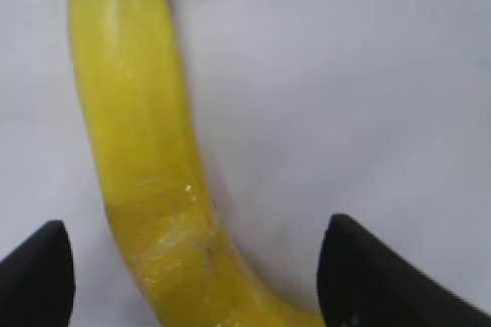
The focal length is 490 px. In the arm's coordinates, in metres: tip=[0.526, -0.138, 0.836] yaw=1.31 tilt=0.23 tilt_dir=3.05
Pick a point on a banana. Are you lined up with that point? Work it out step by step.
Banana: pixel (162, 207)
Going straight down, the gripper lands at: (199, 239)
Offset right in the picture ≈ -0.010 m
Offset up in the picture ≈ 0.009 m
Picture right, in the arm's axes = (cos(yaw), sin(yaw)) = (cos(1.31), sin(1.31)) = (0.258, 0.966)
Picture up, in the arm's axes = (-sin(yaw), cos(yaw)) = (-0.966, 0.258)
Move = offset right × picture right + offset up × picture up = -0.010 × (0.258, 0.966) + 0.009 × (-0.966, 0.258) = (-0.011, -0.007) m
New position = tip + move = (0.526, -0.138) + (-0.011, -0.007) = (0.515, -0.145) m
Length of the move = √((-0.011)² + (-0.007)²) = 0.013 m
Lined up (within 0.02 m)? 0.013 < 0.02, so yes
